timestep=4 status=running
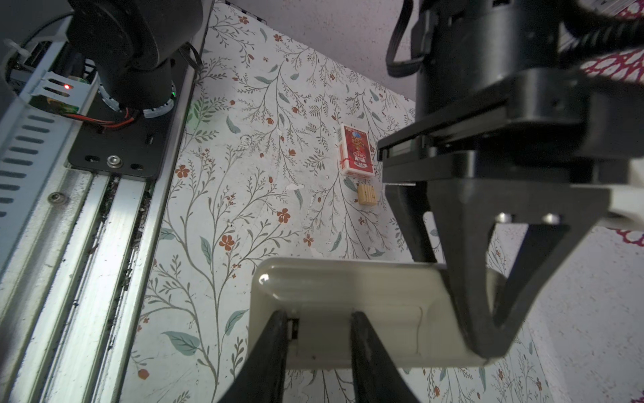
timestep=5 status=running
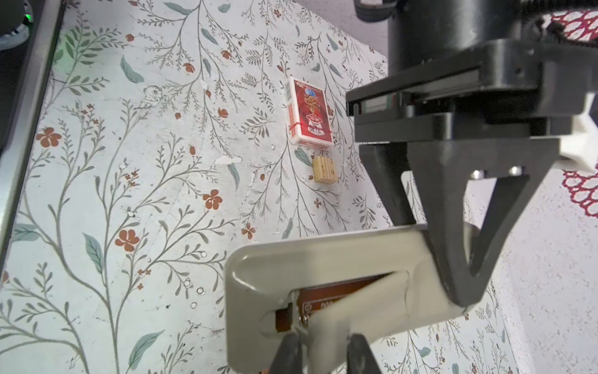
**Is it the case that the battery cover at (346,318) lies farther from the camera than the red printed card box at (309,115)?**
nope

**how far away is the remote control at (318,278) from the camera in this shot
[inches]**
4.5 inches

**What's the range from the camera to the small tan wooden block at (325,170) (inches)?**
15.3 inches

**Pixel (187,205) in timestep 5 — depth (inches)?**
11.2 inches

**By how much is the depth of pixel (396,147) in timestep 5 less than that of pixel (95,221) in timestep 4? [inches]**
2.4 inches

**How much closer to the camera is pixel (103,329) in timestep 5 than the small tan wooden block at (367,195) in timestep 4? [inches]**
6.2 inches

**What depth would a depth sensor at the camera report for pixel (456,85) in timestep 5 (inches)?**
4.0 inches

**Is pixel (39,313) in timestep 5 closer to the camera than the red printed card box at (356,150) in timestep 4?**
yep

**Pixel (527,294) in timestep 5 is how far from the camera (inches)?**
22.3 inches

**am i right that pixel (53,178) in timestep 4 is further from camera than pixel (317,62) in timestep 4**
nope

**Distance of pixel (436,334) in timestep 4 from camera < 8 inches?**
yep

